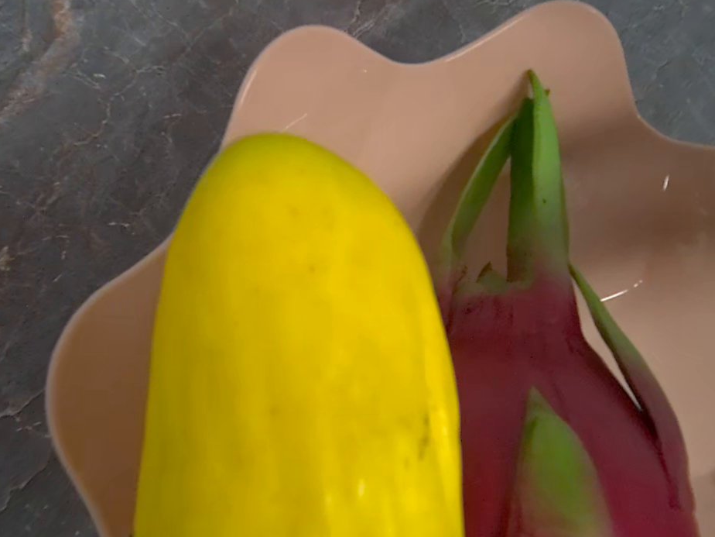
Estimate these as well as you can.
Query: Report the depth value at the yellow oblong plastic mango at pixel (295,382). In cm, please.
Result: Approx. 6.5cm.
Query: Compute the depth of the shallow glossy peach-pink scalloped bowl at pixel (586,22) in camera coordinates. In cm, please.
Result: Approx. 17.7cm.
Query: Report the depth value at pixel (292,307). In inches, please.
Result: Approx. 2.6in.
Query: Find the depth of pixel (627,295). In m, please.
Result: Approx. 0.214m.
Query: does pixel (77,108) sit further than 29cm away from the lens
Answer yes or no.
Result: No.
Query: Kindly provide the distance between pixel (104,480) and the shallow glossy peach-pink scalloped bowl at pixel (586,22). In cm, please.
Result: Approx. 18.8cm.
